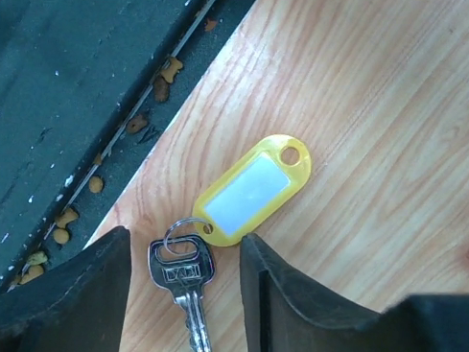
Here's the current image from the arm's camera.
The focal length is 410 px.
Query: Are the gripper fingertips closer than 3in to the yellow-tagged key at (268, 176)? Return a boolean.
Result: true
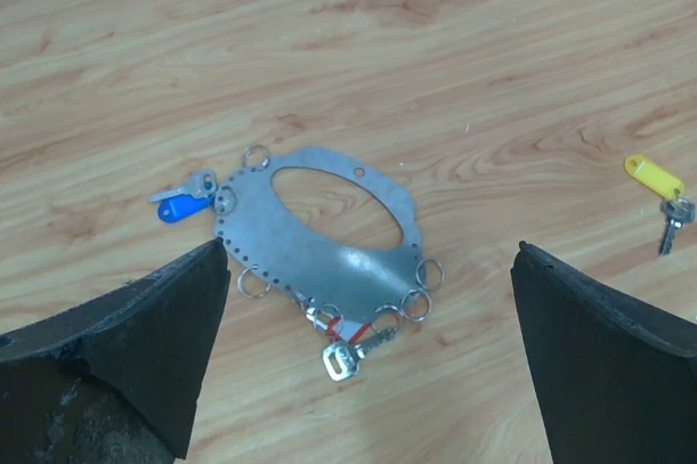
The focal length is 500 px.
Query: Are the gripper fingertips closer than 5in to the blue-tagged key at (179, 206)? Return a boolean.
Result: false
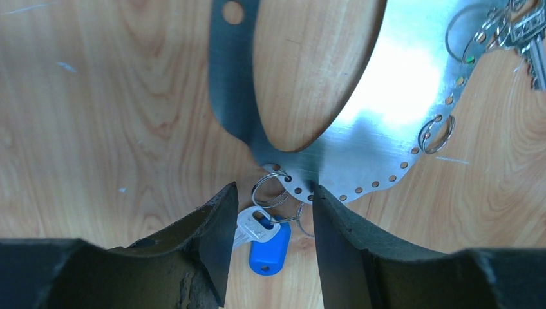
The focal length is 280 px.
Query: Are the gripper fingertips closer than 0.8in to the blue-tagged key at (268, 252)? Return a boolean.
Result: false
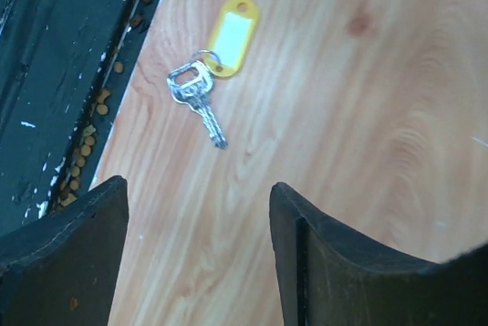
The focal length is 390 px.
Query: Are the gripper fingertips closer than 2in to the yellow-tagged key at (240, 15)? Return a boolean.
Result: false
